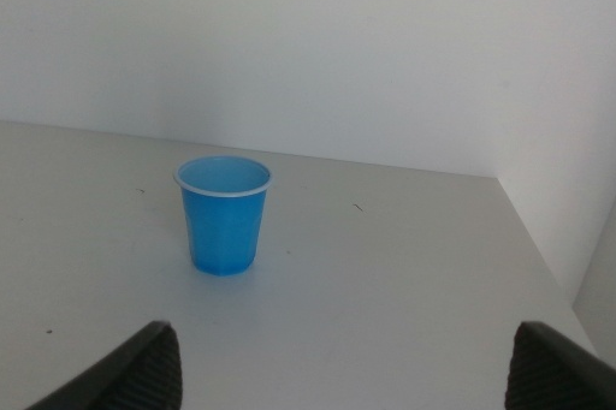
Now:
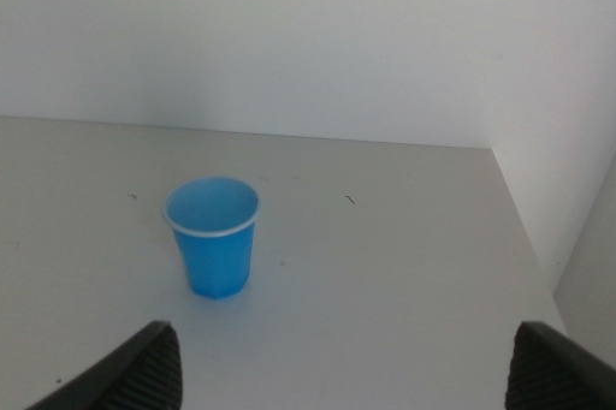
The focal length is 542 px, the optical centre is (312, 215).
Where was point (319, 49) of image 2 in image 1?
[334, 68]
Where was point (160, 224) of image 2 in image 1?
[167, 212]
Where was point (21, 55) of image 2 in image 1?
[47, 60]
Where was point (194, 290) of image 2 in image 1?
[197, 266]
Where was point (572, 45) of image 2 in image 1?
[575, 76]
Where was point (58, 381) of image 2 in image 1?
[48, 332]
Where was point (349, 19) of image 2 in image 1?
[364, 40]
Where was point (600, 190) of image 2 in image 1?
[605, 226]
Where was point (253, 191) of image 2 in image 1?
[265, 169]
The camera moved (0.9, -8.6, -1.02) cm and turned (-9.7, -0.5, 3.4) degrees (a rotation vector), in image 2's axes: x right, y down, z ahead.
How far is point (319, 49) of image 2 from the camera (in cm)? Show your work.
Match in image 1: (334, 68)
Lens distortion: small
Corrected for the turn = (334, 68) rotated by (9.7, 0.5, -3.4) degrees = (328, -38)
Shift in y = -38 − 49 = -87 px
Pixels from centre = -38 − 215 = -253 px
Depth = (focal length × move down − pixels from centre × move ahead) ÷ shift = (542 × (-8.6) − (-253) × (-1.02)) ÷ (-87) = (-4661.2 − 258.06) ÷ (-87) = -4919.26 ÷ (-87) = 56.5 cm
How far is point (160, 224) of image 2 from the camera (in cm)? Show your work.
Match in image 1: (167, 212)
Lens distortion: small
Corrected for the turn = (167, 212) rotated by (9.7, 0.5, -3.4) degrees = (167, 128)
Shift in y = 128 − 224 = -96 px
Pixels from centre = 128 − 215 = -87 px
Depth = (focal length × move down − pixels from centre × move ahead) ÷ shift = (542 × (-8.6) − (-87) × (-1.02)) ÷ (-96) = (-4661.2 − 88.74) ÷ (-96) = -4749.94 ÷ (-96) = 49.5 cm
